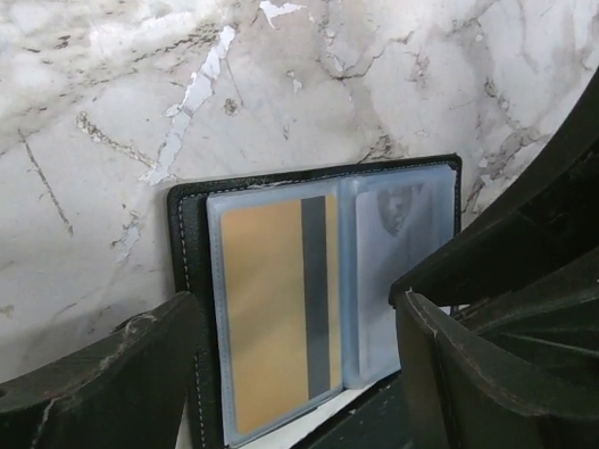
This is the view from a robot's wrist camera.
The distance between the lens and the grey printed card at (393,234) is twenty-two centimetres.
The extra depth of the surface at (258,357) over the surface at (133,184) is three centimetres.
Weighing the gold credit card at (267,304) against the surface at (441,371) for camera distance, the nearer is the surface at (441,371).
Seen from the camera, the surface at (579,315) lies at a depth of sixteen centimetres.
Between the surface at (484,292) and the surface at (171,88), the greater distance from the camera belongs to the surface at (484,292).
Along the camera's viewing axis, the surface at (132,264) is sixteen centimetres out.
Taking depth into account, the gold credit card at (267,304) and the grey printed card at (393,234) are seven centimetres apart.
